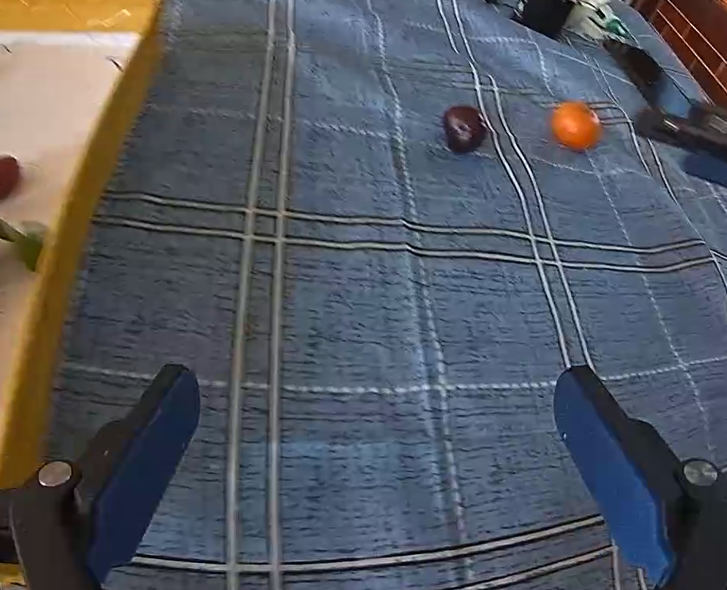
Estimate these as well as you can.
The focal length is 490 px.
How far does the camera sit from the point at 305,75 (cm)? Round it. Looks like 29 cm.
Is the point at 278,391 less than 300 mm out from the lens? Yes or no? Yes.
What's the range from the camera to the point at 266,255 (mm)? Looks like 214 mm.
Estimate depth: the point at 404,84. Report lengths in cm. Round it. Approximately 31 cm.
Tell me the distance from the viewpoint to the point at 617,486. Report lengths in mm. Its depth is about 77 mm.
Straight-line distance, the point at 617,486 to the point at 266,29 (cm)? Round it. Around 34 cm.
